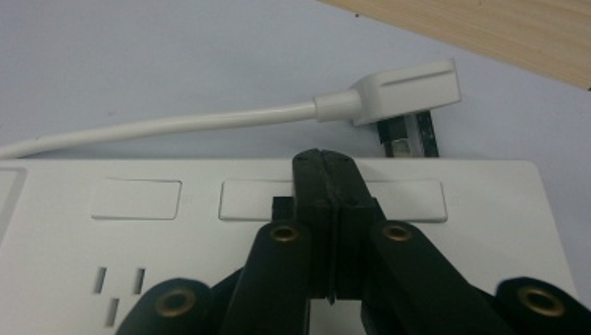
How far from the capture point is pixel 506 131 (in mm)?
147

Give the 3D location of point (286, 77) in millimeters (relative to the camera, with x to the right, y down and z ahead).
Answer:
(-4, -44, 166)

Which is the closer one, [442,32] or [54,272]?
[54,272]

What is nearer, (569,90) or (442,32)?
(569,90)

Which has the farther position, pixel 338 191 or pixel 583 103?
pixel 583 103

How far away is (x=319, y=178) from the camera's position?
0.290ft

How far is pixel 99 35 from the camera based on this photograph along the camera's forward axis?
18.3 centimetres

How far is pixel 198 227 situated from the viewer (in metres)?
0.110

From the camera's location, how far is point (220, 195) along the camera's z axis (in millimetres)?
115

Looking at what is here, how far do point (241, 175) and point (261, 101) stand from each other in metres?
0.055

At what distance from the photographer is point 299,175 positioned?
0.295 ft

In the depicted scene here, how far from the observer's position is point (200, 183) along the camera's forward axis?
117 millimetres

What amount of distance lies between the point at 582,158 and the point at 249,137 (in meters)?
0.139

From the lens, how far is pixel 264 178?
0.116 m

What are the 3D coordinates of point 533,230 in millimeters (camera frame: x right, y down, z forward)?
(73, 19, 106)

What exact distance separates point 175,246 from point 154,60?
0.110 meters
